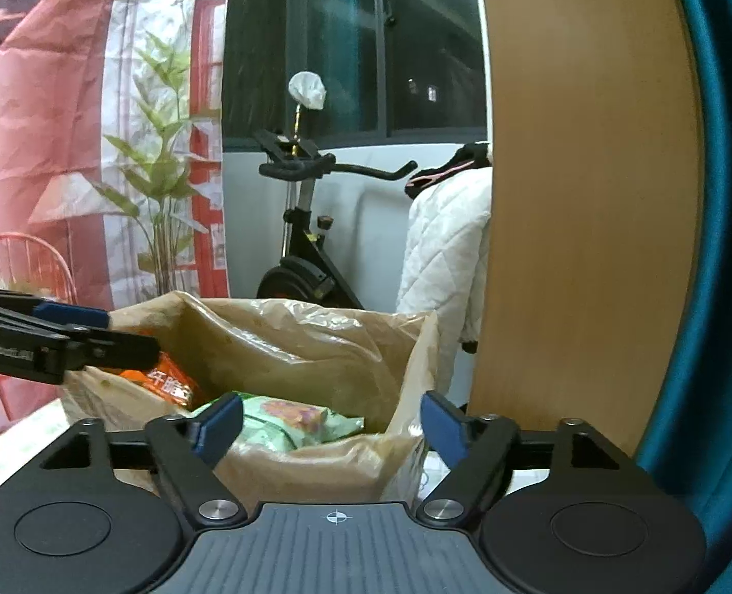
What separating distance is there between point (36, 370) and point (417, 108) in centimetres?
155.1

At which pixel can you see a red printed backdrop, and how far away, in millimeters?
[43, 130], 657 millimeters

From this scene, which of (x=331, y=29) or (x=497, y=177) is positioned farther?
(x=331, y=29)

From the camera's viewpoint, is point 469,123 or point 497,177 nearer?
point 497,177

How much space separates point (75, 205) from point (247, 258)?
907 mm

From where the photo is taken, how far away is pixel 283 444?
0.280m

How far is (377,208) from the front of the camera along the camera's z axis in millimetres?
1457

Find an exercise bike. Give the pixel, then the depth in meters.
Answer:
(304, 237), 1.317 meters

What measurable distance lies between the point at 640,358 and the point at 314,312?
1.462 feet

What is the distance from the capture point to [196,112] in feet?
3.268

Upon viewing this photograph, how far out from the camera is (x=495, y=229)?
0.544 metres

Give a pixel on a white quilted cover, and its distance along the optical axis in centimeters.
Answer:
(445, 258), 74.3 centimeters

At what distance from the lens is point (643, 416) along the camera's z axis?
17.11 inches

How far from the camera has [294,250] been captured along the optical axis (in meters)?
1.372

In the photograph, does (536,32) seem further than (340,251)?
No

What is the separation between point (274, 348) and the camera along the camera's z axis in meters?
0.385

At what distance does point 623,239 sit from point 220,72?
1.185 meters

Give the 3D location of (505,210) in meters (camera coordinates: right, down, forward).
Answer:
(0.205, -0.126, 0.527)

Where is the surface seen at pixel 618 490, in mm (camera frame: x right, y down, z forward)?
(50, 36, 55)

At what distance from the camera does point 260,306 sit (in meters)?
0.388
